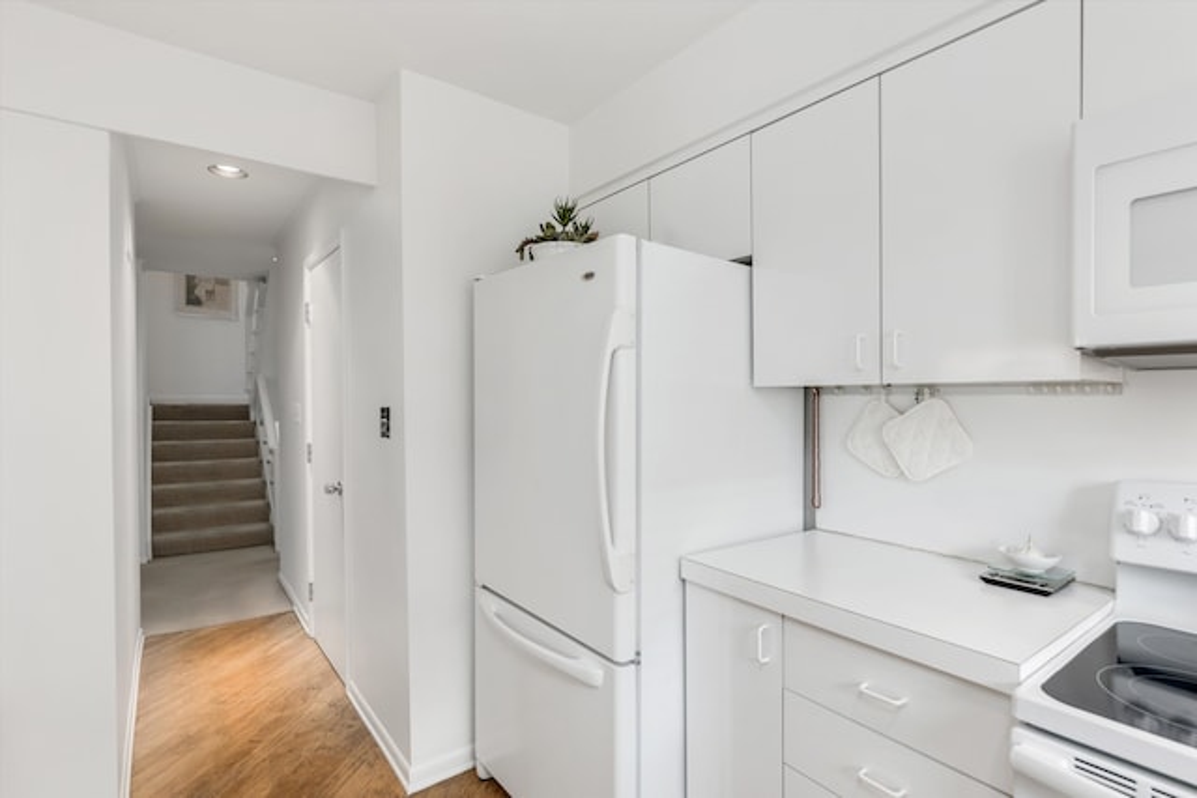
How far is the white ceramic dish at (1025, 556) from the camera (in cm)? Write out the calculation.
Opposite edges: (997, 548), (1055, 568)
Physical size ≈ 14.5 cm
Size in pixels = √((1055 - 997)² + (568 - 548)²) = 61 px
Focal length ≈ 610 px
Distance = focal length × physical size / size in pixels = 610 × 14.5 / 61 = 145.0 cm
